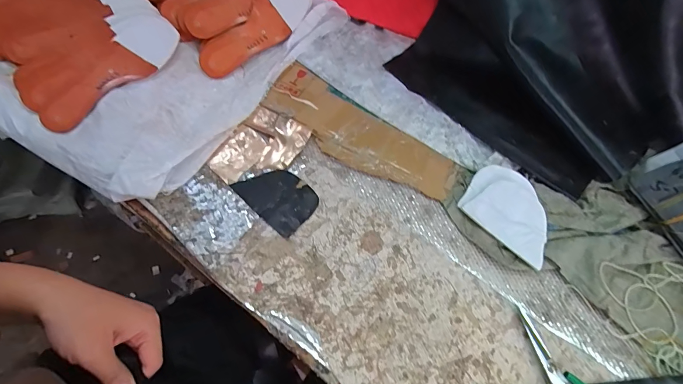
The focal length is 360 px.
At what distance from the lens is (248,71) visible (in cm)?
59.5

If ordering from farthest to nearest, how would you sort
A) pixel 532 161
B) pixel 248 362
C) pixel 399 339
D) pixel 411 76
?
1. pixel 411 76
2. pixel 532 161
3. pixel 248 362
4. pixel 399 339

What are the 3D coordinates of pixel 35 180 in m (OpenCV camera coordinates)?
(-0.935, -0.035, 1.097)

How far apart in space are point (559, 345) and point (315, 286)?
12.26 inches

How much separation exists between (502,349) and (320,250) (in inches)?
10.07

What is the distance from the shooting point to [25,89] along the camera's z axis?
53.8 centimetres

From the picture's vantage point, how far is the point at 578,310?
470 millimetres

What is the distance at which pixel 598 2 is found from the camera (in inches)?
20.05

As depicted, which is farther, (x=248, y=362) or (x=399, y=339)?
(x=248, y=362)

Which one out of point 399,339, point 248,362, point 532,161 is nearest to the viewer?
point 399,339

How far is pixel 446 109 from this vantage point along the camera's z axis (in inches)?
23.62

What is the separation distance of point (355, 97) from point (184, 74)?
280 millimetres

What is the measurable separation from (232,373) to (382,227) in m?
0.273

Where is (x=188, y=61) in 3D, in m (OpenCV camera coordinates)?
(-0.252, -0.214, 0.589)

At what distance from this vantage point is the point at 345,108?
1.924 feet

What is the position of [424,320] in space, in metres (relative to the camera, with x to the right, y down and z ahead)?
(0.103, 0.160, 0.446)

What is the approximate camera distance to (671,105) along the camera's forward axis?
0.525 meters

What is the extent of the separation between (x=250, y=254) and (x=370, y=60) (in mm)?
382

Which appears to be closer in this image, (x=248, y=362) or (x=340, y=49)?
(x=248, y=362)

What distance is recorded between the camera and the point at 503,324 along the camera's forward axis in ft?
1.488

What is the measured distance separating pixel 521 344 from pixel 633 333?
5.99 inches

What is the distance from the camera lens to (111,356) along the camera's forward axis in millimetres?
318
